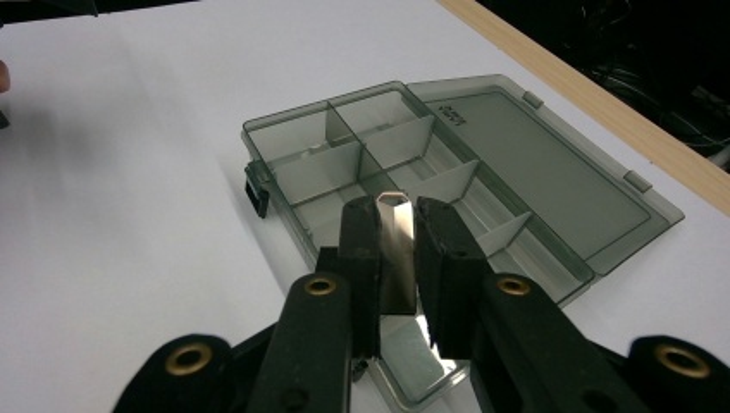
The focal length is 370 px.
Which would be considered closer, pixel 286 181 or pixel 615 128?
pixel 286 181

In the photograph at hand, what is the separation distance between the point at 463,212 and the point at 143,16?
384 mm

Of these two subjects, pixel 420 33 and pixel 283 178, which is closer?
pixel 283 178

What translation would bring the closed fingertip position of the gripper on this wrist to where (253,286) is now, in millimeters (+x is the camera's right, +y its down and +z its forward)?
(-74, 39, 110)

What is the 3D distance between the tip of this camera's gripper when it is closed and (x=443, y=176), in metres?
0.133

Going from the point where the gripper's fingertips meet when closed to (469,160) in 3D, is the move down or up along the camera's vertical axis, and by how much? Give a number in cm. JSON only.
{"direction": "up", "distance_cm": 4.1}

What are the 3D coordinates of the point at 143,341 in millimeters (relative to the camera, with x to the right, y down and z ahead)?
(-116, 71, 197)

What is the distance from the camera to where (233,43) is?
377 millimetres

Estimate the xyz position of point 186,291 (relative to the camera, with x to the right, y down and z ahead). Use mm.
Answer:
(-102, 49, 216)

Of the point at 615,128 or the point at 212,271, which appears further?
the point at 615,128

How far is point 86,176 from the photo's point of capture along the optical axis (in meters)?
0.258

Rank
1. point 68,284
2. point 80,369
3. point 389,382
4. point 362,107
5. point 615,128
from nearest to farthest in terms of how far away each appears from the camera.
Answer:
point 389,382 < point 80,369 < point 68,284 < point 362,107 < point 615,128

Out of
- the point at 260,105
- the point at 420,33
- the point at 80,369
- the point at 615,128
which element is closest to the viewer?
the point at 80,369

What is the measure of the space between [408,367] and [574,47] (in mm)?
1918

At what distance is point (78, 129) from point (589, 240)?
0.389m

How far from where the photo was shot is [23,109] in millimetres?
291

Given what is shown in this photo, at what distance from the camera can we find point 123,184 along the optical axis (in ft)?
0.845

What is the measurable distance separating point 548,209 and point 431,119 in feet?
0.365

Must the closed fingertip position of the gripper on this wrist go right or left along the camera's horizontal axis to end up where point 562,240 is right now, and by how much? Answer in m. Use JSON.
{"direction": "right", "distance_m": 0.105}

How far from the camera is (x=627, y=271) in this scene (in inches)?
10.14

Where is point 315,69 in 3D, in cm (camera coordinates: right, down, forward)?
(-4.7, -13.5, 36.6)

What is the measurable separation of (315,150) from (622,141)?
0.284 meters

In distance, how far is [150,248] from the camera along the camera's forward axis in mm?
230

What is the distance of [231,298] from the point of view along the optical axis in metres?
0.216

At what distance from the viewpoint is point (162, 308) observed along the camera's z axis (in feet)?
0.684

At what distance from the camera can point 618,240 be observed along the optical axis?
0.262 m

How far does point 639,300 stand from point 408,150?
0.607 feet
